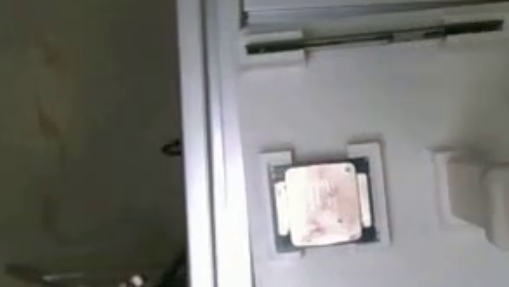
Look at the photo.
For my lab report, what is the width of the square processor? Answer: Probably around 52 mm.
